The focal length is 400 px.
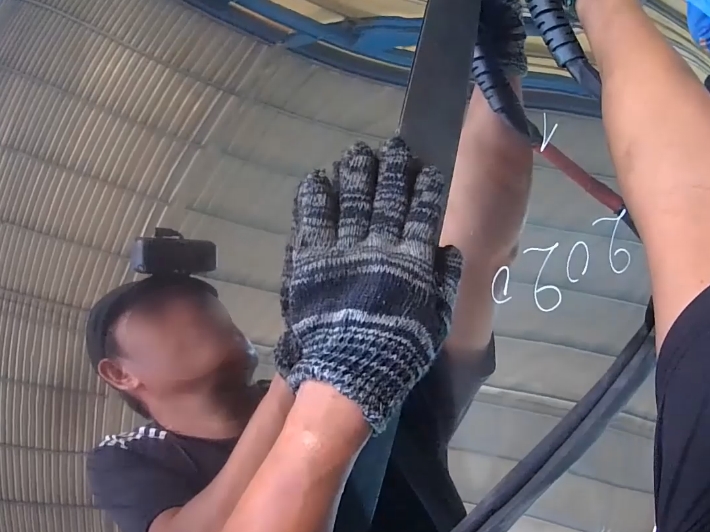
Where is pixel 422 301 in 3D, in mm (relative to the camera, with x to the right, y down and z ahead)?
(44, 23, 262)

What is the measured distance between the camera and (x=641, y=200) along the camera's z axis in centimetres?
20.7

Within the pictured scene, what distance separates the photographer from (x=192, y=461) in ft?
1.909

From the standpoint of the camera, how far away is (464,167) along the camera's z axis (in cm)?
53.4

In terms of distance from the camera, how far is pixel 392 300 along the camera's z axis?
255 millimetres

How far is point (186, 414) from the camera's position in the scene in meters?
0.795

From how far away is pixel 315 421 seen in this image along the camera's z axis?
238 millimetres

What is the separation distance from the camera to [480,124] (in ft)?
1.679

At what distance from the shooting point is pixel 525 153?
1.551ft

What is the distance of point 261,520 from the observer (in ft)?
0.740
